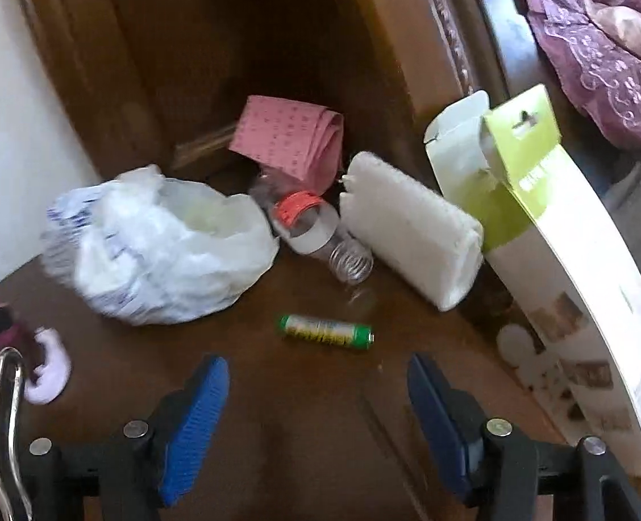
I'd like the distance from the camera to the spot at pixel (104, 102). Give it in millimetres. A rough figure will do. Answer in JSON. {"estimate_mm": 202}
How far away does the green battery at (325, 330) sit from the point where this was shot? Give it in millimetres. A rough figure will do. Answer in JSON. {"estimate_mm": 154}
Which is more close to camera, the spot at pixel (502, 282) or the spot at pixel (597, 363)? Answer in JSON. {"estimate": "spot at pixel (597, 363)"}
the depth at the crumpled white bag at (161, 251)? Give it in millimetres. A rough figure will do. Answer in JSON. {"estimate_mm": 147}
